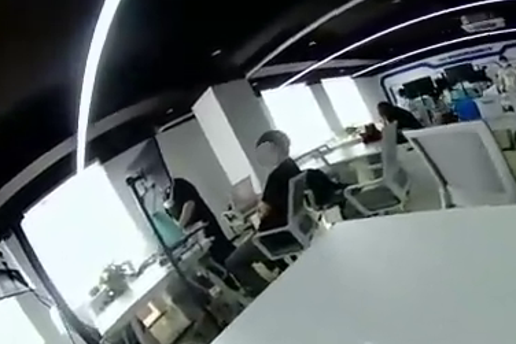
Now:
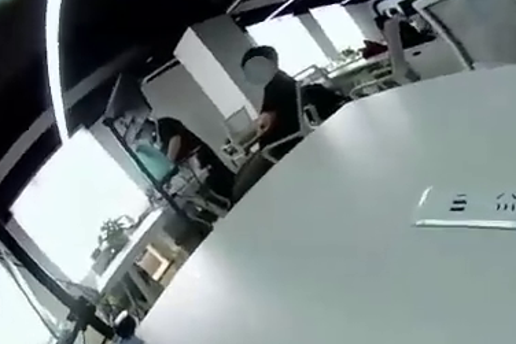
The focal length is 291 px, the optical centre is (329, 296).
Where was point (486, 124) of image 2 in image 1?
[416, 290]
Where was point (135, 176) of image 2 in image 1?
[141, 226]
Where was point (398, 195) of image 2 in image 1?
out of view
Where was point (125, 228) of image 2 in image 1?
[127, 274]
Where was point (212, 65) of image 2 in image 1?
[225, 128]
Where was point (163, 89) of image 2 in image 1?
[178, 144]
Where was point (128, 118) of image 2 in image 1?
[149, 182]
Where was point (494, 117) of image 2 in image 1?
[424, 282]
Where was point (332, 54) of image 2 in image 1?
[337, 128]
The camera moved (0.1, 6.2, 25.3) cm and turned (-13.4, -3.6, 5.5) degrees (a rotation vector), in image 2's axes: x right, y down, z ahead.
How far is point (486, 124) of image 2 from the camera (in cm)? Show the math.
Same point in image 1: (416, 290)
Lens distortion: too large to triangulate
Estimated depth ≈ 28.4 cm
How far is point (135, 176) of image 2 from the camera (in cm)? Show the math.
Same point in image 1: (141, 226)
Lens distortion: too large to triangulate
Estimated depth ≈ 331.3 cm
